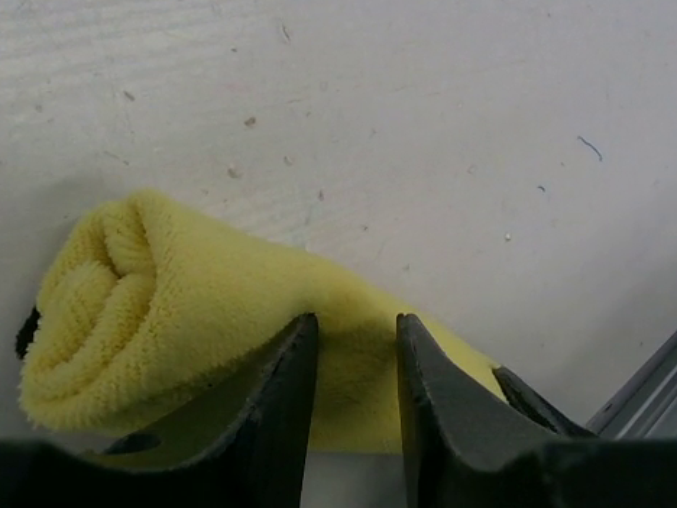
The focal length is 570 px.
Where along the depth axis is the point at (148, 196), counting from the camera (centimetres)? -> ~13.0 cm
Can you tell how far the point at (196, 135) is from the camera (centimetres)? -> ~15.4 cm
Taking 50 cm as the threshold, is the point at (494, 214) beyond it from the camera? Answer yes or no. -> No
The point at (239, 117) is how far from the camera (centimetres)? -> ~16.1 cm
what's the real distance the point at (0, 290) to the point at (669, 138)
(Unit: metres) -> ~0.331 m
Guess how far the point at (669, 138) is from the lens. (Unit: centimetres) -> ~31.0 cm
